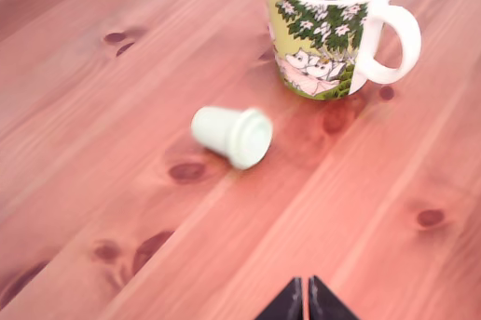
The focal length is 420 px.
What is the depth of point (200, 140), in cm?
27.1
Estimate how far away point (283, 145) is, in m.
0.278
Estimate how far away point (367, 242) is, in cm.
24.0
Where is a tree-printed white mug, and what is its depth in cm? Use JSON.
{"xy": [328, 14], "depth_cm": 23.3}
